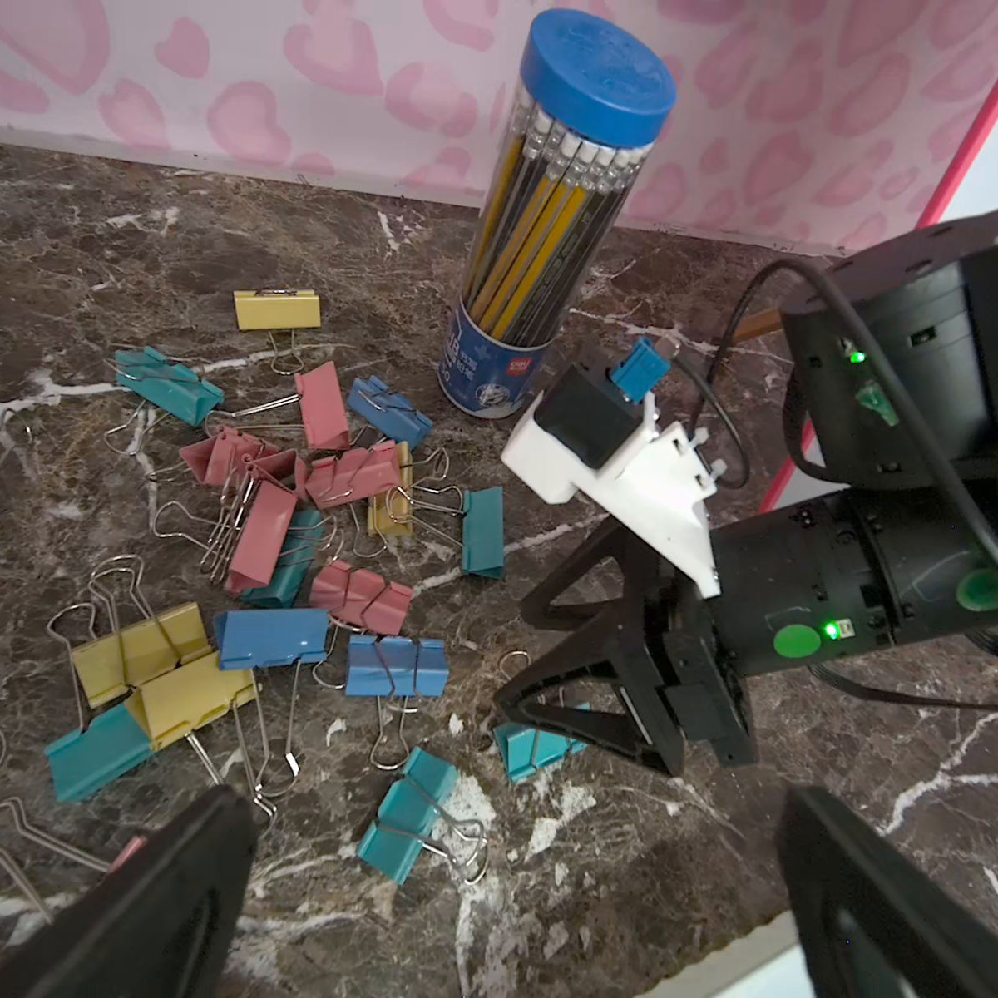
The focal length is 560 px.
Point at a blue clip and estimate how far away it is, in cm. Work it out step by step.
Location: (376, 403)
Opposite edges: (352, 384), (424, 438)
Span in pixels = sqrt((424 - 352)**2 + (438 - 384)**2) = 90 px
Physical span ~ 5.5 cm
Depth = focal length * physical span / span in pixels = 560 * 5.5 / 90 = 34.2 cm
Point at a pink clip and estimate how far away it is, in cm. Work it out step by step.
Location: (326, 424)
Opposite edges: (314, 368), (331, 449)
Span in pixels = sqrt((331 - 314)**2 + (449 - 368)**2) = 83 px
Physical span ~ 5.3 cm
Depth = focal length * physical span / span in pixels = 560 * 5.3 / 83 = 35.8 cm
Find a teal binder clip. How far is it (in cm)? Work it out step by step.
Location: (397, 837)
Opposite edges: (382, 801), (486, 857)
Span in pixels = sqrt((486 - 382)**2 + (857 - 801)**2) = 118 px
Physical span ~ 5.9 cm
Depth = focal length * physical span / span in pixels = 560 * 5.9 / 118 = 28.0 cm
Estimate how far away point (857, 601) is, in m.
0.191
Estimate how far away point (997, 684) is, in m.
0.435
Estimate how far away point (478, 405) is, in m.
0.379
